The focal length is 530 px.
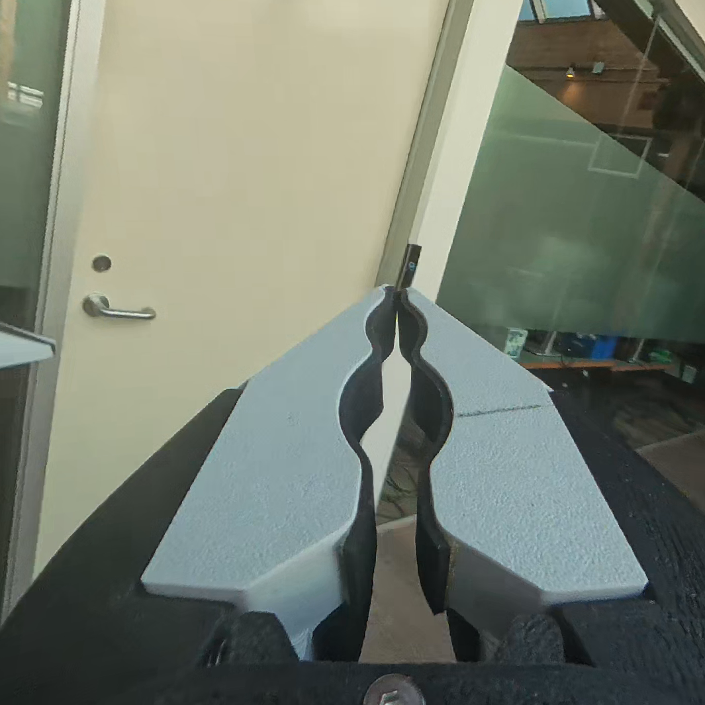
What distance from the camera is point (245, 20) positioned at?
49.12 inches

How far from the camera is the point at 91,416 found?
54.85 inches

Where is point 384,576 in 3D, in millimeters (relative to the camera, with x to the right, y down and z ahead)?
(129, 834, 2001)

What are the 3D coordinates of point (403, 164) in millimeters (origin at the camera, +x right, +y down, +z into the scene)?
(169, -597, 1671)

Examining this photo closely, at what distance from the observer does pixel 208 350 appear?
59.54 inches

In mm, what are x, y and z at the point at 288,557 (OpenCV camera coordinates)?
(-8, 26, 69)

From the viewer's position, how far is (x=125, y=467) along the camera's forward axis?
1501 millimetres

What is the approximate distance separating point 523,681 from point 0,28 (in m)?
1.275

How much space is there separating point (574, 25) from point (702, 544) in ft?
7.744

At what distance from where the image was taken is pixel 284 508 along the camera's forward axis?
0.250 feet

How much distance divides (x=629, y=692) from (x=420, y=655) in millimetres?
1884

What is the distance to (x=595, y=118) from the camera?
217.6cm

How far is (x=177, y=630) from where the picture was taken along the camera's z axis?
0.063 m

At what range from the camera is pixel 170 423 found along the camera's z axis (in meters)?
1.530

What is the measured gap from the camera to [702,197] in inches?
122.70
